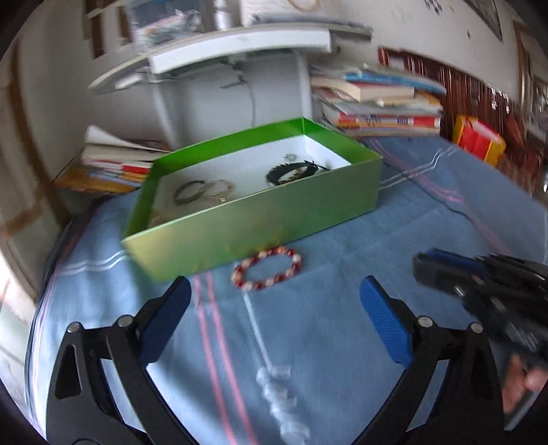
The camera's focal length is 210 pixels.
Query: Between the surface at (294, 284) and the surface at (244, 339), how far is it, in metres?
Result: 0.067
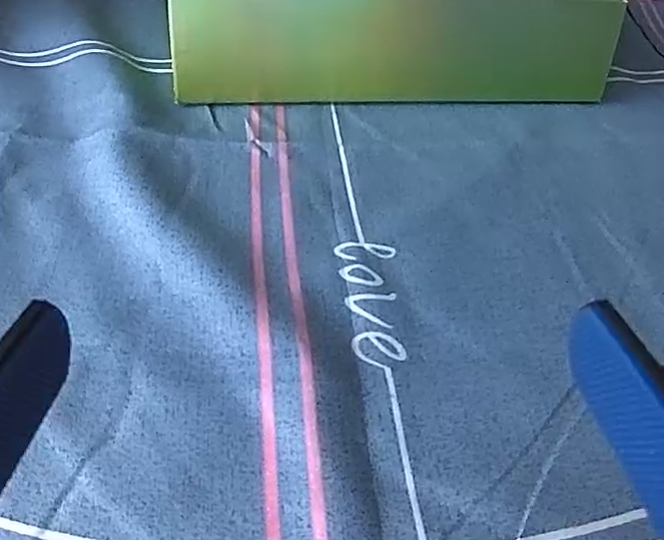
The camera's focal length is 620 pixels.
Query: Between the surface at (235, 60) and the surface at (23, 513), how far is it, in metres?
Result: 0.252
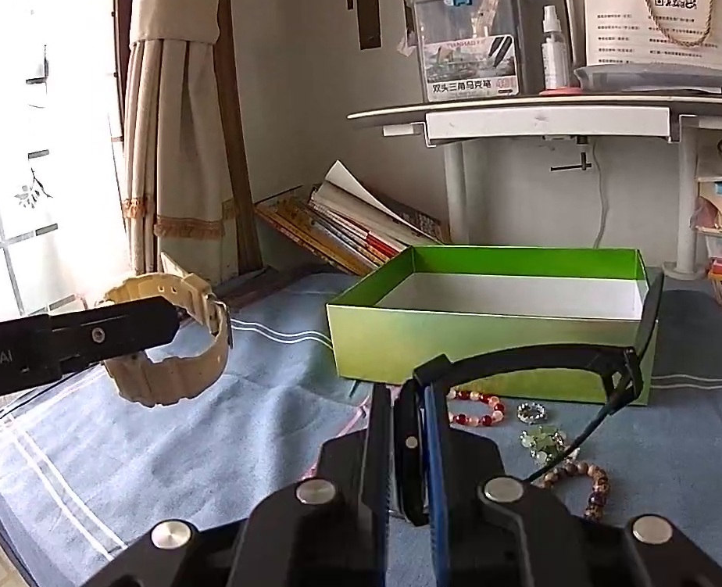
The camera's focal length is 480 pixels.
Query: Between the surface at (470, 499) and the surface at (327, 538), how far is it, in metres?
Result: 0.026
